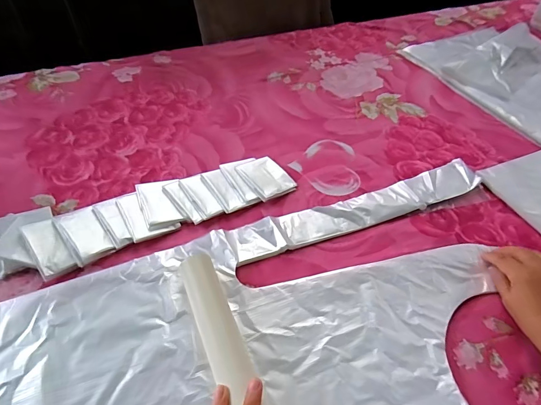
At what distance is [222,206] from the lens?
49.7cm

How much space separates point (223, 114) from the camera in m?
0.660

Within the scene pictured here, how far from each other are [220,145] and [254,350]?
348 millimetres

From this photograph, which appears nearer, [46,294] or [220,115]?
[46,294]

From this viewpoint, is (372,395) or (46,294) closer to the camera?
(372,395)

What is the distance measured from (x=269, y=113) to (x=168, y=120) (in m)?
0.188

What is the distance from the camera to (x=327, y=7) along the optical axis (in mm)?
1084

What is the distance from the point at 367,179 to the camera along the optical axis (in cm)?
55.7

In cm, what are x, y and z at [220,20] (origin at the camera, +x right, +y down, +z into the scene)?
(-13.8, -50.5, 96.6)

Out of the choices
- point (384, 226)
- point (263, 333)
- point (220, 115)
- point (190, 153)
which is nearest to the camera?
point (263, 333)

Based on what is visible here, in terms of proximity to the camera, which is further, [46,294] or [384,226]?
[384,226]

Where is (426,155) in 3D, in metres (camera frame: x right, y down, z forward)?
(0.267, -0.081, 0.599)

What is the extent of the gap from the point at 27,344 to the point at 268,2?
1.008 meters

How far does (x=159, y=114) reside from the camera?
651mm

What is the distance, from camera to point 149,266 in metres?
0.437

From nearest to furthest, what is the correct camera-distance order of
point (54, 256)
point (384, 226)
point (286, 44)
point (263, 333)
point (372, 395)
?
point (372, 395)
point (263, 333)
point (54, 256)
point (384, 226)
point (286, 44)

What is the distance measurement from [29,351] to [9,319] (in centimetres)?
4.9

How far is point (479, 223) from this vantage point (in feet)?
1.668

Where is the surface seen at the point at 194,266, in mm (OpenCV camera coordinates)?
(-90, 75, 411)

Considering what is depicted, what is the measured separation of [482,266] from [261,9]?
905 mm

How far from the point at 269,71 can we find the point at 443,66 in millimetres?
385

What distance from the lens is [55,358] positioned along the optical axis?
36.6cm

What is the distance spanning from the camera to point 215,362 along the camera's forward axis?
35.1 cm
